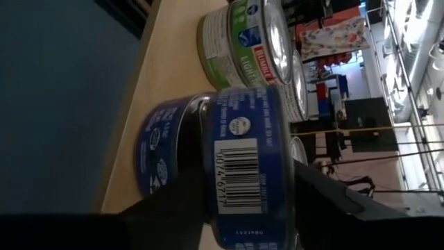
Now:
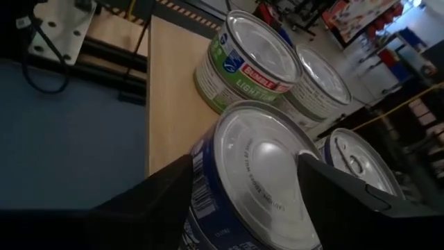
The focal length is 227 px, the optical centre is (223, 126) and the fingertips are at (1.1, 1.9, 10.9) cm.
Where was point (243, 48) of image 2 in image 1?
[266, 30]
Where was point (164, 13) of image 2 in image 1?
out of view
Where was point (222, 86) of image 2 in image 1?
[226, 52]
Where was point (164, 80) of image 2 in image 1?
[171, 11]
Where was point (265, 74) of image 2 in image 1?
[270, 64]
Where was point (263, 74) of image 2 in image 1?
[269, 63]
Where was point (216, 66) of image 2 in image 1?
[231, 31]
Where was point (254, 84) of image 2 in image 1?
[256, 67]
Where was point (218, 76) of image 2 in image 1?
[228, 41]
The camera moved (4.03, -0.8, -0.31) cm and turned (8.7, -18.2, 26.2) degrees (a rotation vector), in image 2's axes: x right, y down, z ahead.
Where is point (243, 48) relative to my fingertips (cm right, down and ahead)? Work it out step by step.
Match in image 1: (266, 30)
Lens distortion: small
Corrected for the turn = (266, 30) rotated by (-8.7, 18.2, -26.2) degrees = (298, 36)
Parallax in x = 298 - 243 = 55 px
Pixels from centre = 298 - 223 = 75 px
Depth = (focal length × move right - pixels from centre × move ahead) / parallax = (227 × 4.03 - 75 × (-0.31)) / 55 = (914.81 - (-23.25)) / 55 = 938.06 / 55 = 17.1 cm
Right of the camera = (x - centre x) × depth / focal length = (243 - 223) × 17.1 / 227 = 1.5 cm
Down from the camera = (y - centre y) × depth / focal length = (48 - 126) × 17.1 / 227 = -5.9 cm
From the fingertips = (right, down, depth) - fingertips = (1.5, -5.9, 17.1) - (1.1, 1.9, 10.9) = (0.4, -7.8, 6.2) cm
Between the fingers? no
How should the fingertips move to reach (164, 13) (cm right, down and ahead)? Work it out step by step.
Match in image 1: out of view, so can't triangulate
Depth by eye ≈ 24.4 cm
Right of the camera ≈ -6.5 cm
Down from the camera ≈ -12.2 cm
From the fingertips = (right, down, depth) - fingertips = (-6.5, -12.2, 24.4) - (1.1, 1.9, 10.9) = (-7.6, -14.1, 13.5) cm
Between the fingers? no
